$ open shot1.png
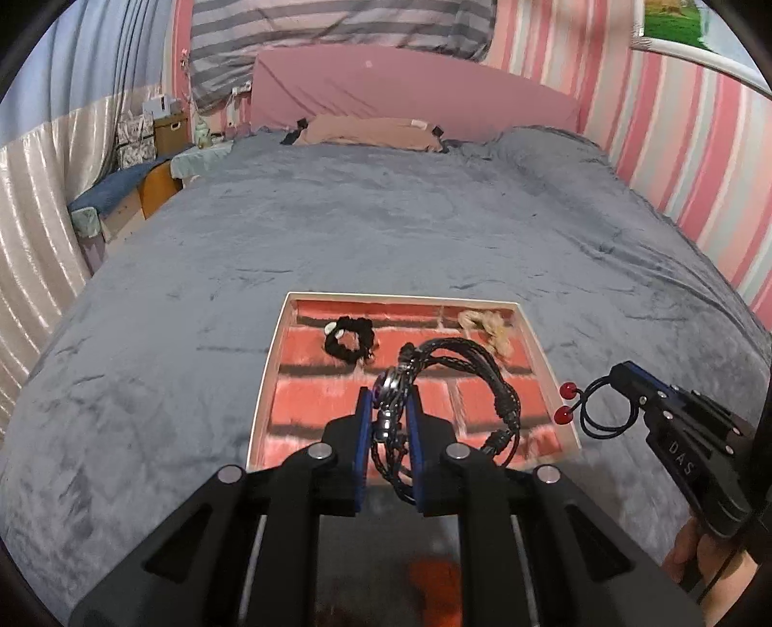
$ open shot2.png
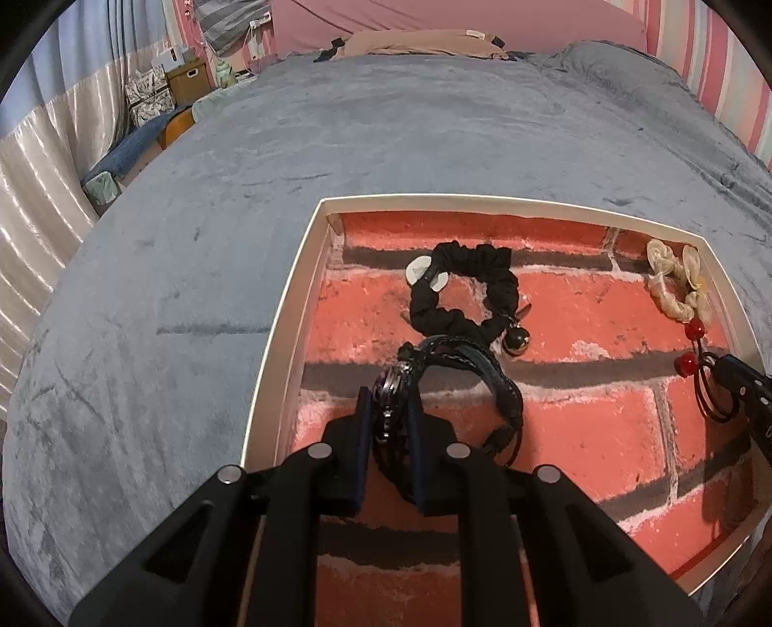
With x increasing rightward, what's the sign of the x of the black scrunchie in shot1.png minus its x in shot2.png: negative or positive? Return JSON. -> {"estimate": "negative"}
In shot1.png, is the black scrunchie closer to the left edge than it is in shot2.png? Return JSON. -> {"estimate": "yes"}
